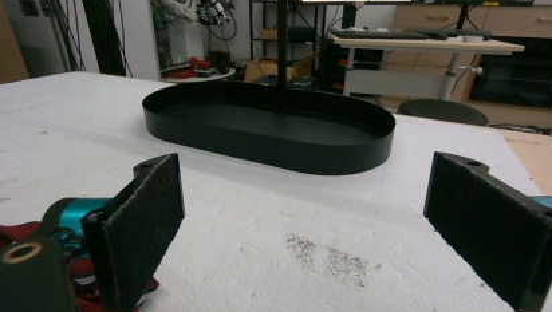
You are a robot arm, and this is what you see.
[request] Estimate the distance between the camera and the surface at (425, 121). Report lengths in meters. No need to be exact. Use a full sentence.
[reply] The camera is separated from the surface at (425, 121) by 0.4 m.
[request] Could you estimate how far the surface at (425, 60) is from the camera, in meters? No need to be exact. Use a full sentence.
[reply] In camera coordinates, the surface at (425, 60) has a depth of 2.1 m.
[request] What distance separates the surface at (358, 35) from the camera, in meters? No need to be exact. Use a full sentence.
[reply] Along the camera's viewing axis, the surface at (358, 35) is 1.4 m out.
